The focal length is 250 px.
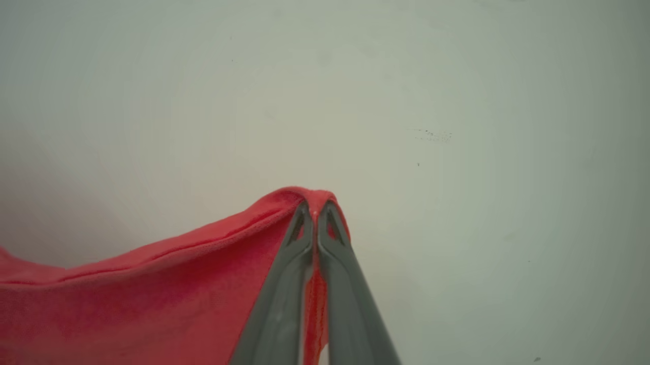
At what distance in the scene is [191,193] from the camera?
0.748ft

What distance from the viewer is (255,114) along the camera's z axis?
212 millimetres

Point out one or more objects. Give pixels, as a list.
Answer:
- garment [152,299]

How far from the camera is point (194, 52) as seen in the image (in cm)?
21.0

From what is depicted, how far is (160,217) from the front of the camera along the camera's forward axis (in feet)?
0.770

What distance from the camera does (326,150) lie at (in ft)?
0.695

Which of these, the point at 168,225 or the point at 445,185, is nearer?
the point at 445,185

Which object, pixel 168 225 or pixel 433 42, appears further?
pixel 168 225

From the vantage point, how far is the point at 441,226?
21.4 cm

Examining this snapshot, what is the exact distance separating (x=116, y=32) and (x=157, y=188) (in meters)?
0.195

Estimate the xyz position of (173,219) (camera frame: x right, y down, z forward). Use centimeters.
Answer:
(-14.3, 1.7, 23.4)

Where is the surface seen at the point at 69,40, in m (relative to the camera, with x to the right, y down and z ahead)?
(-0.354, -0.224, 0.322)

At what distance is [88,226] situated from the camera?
26.4 cm

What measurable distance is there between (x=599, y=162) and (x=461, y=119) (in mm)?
122

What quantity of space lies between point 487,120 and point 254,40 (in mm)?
200

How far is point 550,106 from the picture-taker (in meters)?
0.192

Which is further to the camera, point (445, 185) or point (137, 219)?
point (137, 219)

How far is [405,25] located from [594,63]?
156 millimetres
